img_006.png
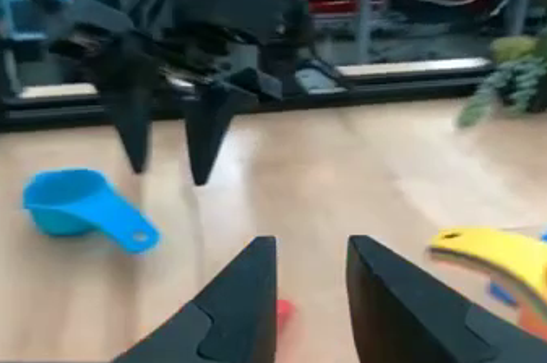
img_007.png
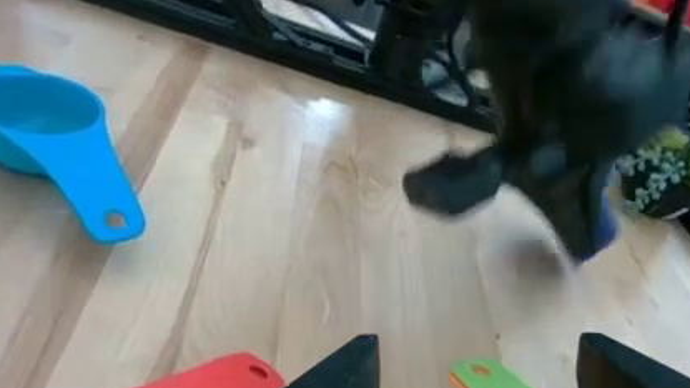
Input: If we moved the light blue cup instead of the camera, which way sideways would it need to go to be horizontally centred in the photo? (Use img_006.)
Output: Right.
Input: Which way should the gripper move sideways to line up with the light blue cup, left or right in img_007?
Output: Left.
